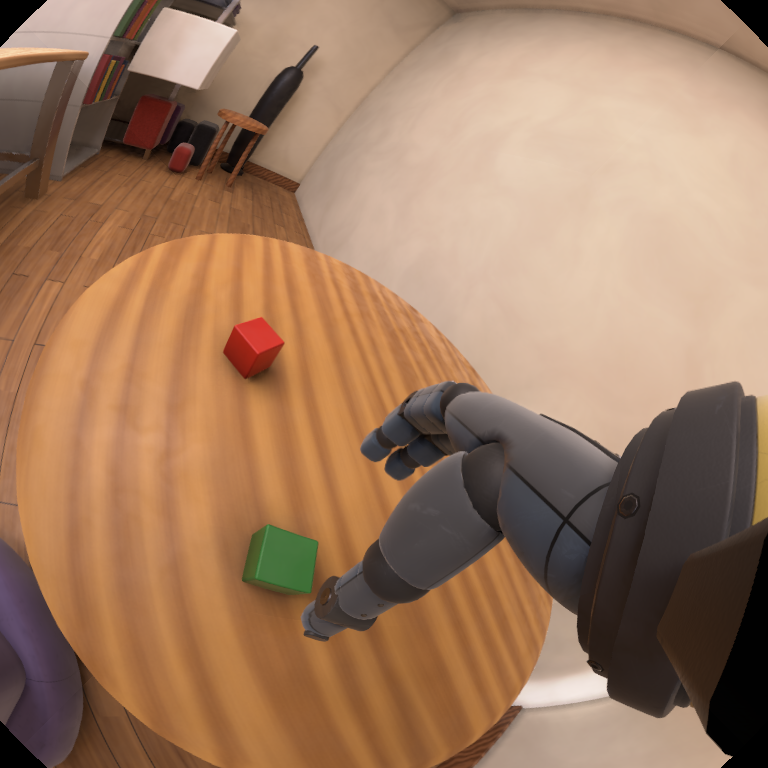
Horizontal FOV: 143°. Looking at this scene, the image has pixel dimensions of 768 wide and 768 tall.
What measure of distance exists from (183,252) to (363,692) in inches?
21.32

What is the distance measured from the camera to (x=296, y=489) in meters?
0.263

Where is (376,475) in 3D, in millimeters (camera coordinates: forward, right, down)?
(338, -9, 104)

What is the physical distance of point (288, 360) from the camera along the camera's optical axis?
14.16 inches

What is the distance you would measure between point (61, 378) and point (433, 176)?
1672 millimetres

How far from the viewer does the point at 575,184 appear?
0.808 meters

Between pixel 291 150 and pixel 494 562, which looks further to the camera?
pixel 291 150

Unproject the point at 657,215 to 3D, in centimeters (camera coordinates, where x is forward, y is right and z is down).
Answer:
(59.7, 87.4, -53.9)

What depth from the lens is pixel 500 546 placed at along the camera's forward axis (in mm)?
397

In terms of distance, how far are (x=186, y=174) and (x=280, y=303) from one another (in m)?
2.346

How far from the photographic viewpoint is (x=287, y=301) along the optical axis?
1.414 ft

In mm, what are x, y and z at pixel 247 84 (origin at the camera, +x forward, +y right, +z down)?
(1590, -1204, -2641)

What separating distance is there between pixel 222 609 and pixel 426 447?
18.5 centimetres

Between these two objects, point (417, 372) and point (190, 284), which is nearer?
point (190, 284)

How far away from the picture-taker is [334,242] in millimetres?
1918

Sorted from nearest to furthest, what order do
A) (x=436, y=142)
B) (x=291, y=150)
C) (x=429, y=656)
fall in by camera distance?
(x=429, y=656) < (x=436, y=142) < (x=291, y=150)

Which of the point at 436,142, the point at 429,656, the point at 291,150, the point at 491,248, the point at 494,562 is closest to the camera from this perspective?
the point at 429,656

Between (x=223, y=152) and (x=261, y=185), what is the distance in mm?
556

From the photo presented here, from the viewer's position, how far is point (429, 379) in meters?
0.571

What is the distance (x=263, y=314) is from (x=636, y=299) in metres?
0.969

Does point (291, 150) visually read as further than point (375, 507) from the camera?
Yes

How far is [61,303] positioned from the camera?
2.024 feet

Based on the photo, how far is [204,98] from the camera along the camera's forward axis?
1.529 m
